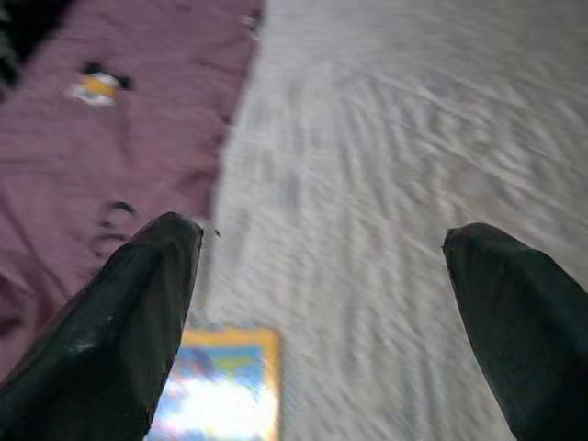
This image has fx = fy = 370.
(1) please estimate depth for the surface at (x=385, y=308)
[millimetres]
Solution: 420
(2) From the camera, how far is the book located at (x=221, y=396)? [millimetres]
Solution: 350
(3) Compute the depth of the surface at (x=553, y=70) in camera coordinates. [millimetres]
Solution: 725
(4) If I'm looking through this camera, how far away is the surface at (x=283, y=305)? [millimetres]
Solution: 423
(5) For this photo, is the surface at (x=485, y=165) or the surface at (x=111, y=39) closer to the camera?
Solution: surface at (x=485, y=165)
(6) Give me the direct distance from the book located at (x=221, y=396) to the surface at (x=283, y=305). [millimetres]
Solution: 114
